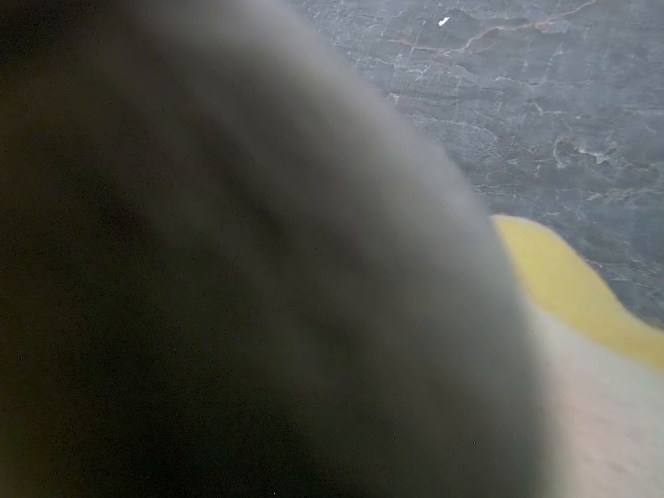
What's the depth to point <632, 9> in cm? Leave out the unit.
35.7
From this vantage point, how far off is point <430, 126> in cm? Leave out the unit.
34.9
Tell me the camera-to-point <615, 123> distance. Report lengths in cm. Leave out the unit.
31.8
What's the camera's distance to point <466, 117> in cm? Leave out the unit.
34.5
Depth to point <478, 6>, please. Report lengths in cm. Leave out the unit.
39.6
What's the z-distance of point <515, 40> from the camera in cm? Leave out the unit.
36.9
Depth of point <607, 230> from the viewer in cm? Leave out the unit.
28.7
